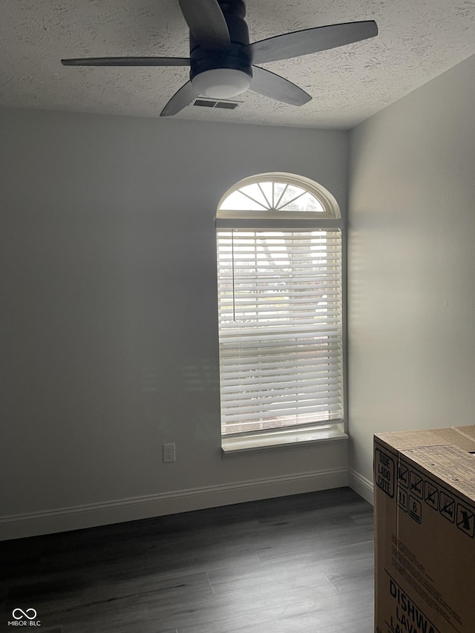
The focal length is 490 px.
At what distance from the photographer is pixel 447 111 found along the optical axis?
2.52 meters

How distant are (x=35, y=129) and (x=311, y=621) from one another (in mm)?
2977

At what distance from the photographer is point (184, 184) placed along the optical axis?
10.5ft

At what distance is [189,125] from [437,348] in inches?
80.5

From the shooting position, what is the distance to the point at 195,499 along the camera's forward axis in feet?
10.9

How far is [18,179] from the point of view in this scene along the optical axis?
2891 mm

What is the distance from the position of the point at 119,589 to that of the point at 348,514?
1.50m

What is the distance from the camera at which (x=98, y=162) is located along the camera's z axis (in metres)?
3.03

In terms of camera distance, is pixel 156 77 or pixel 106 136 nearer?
pixel 156 77

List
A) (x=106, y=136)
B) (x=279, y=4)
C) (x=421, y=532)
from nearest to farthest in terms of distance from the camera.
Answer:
(x=421, y=532) → (x=279, y=4) → (x=106, y=136)

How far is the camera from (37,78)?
2438mm

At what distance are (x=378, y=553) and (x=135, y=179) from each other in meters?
2.46

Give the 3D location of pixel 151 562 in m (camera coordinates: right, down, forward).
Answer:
(-0.47, 1.35, 2.70)

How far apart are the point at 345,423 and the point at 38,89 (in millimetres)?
2916

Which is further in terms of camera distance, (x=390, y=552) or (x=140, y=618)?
(x=140, y=618)

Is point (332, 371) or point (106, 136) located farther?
point (332, 371)

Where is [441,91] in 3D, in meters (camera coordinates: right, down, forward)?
(1.06, -1.16, 2.54)

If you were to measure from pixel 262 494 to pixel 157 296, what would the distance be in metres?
1.56

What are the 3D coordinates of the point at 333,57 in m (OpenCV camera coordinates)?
(0.45, -1.20, 2.29)

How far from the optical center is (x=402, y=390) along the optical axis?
9.77 ft

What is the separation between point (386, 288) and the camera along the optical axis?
3107 mm

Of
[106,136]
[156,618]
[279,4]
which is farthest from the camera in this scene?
[106,136]

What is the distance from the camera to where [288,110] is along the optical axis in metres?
3.02
